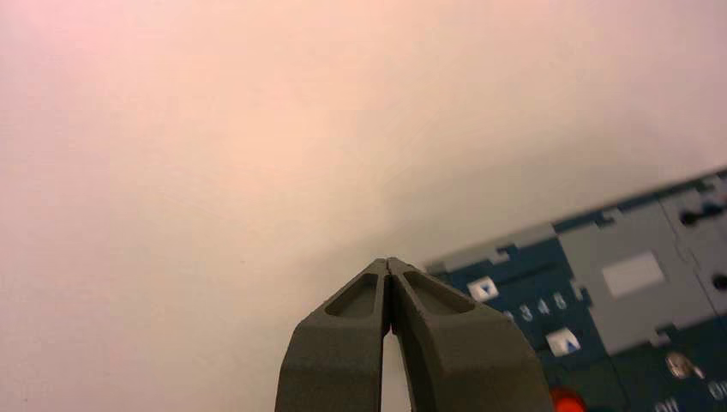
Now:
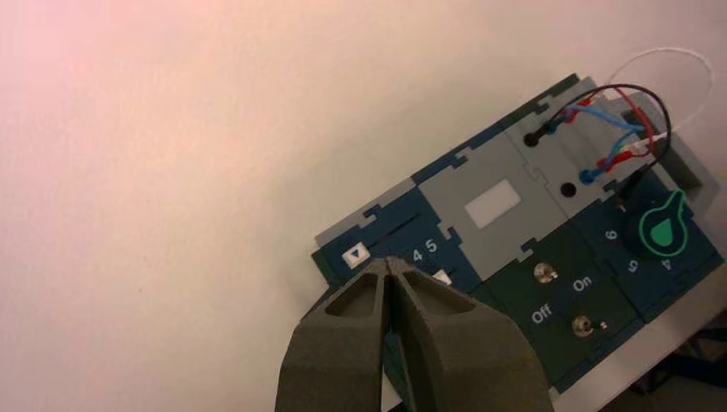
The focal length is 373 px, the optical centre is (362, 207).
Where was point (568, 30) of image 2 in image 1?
out of view
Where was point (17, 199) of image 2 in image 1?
[152, 146]
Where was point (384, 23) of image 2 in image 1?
[533, 62]
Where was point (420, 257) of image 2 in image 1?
[547, 311]
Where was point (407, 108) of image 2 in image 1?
[540, 152]
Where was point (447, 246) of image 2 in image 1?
[576, 306]
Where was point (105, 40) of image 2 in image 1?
[265, 19]
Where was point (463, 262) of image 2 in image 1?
[590, 328]
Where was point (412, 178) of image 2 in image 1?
[552, 224]
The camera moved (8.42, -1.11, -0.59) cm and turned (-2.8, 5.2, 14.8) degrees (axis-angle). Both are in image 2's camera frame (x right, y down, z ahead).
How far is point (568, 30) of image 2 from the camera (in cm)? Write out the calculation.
Same point in image 1: out of view, so can't triangulate
Estimated depth ≈ 46.9 cm
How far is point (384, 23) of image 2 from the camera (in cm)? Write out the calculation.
Same point in image 1: (533, 62)
Lens distortion: small
With the camera's turn undone = (533, 62) rotated by (2.8, -5.2, -14.8) degrees = (453, 11)
Disparity in x = 453 - 384 = 69 px
Pixels from centre = 453 - 362 = 91 px
Depth = (focal length * move right - pixels from centre * move ahead) / disparity = (373 * 8.42 - 91 * (-0.59)) / 69 = (3140.66 - (-53.69)) / 69 = 3194.35 / 69 = 46.3 cm
